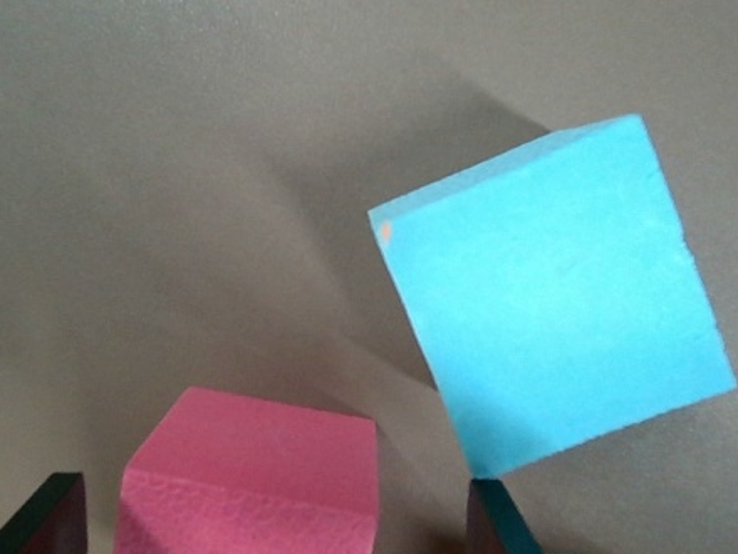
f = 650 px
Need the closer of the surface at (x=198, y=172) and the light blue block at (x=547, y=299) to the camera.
light blue block at (x=547, y=299)

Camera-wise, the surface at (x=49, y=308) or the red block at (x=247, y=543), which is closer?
red block at (x=247, y=543)

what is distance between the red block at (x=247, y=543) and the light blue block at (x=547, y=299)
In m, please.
0.082

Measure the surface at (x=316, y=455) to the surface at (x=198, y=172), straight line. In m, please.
0.090

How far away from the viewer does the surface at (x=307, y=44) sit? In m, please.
0.188

